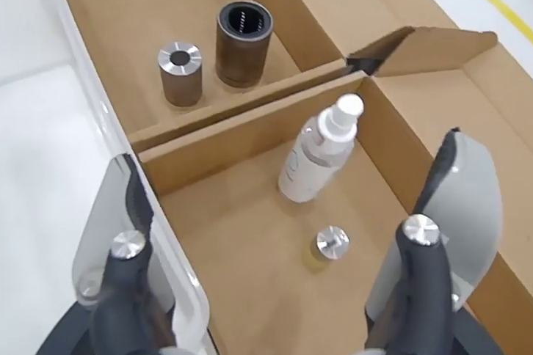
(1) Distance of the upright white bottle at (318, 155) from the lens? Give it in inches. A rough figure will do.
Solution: 10in
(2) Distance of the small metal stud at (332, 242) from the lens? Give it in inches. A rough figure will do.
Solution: 11in
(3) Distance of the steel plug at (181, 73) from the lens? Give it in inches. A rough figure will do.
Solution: 12in
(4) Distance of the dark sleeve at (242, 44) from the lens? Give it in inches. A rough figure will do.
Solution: 12in
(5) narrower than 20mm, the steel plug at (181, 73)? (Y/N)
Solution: N
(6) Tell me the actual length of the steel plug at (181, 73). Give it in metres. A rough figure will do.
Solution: 0.06m
